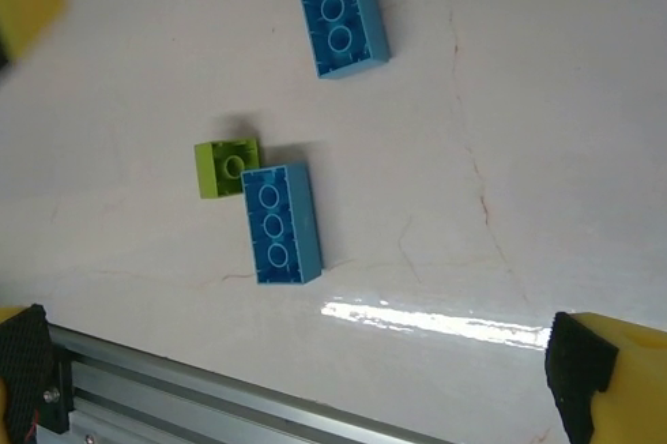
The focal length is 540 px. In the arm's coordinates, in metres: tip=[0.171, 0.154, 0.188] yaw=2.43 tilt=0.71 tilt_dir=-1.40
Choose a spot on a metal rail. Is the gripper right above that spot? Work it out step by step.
Metal rail: at (213, 403)
Spot straight below the gripper: (512, 207)
Offset right in the picture: about -0.187 m
Offset up in the picture: about -0.149 m
Picture right, in the arm's axes = (cos(yaw), sin(yaw)) = (cos(2.43), sin(2.43)) = (-0.757, 0.653)
Picture up, in the arm's axes = (-sin(yaw), cos(yaw)) = (-0.653, -0.757)
Move = offset right * picture right + offset up * picture up = -0.187 * (-0.757, 0.653) + (-0.149) * (-0.653, -0.757) = (0.239, -0.009) m
New position = tip + move = (0.171, 0.154) + (0.239, -0.009) = (0.410, 0.145) m
Length of the move = sqrt(0.239^2 + (-0.009)^2) = 0.239 m
Lined up (within 0.02 m)? 0.239 >= 0.02, so no
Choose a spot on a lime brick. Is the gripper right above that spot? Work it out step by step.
Lime brick: at (228, 166)
Spot straight below the gripper: (512, 207)
Offset right in the picture: about -0.154 m
Offset up in the picture: about 0.013 m
Picture right, in the arm's axes = (cos(yaw), sin(yaw)) = (cos(2.43), sin(2.43)) = (-0.757, 0.653)
Picture up, in the arm's axes = (-sin(yaw), cos(yaw)) = (-0.653, -0.757)
Move = offset right * picture right + offset up * picture up = -0.154 * (-0.757, 0.653) + 0.013 * (-0.653, -0.757) = (0.108, -0.110) m
New position = tip + move = (0.171, 0.154) + (0.108, -0.110) = (0.279, 0.044) m
Length of the move = sqrt(0.108^2 + (-0.110)^2) = 0.154 m
Lined up (within 0.02 m)? 0.154 >= 0.02, so no
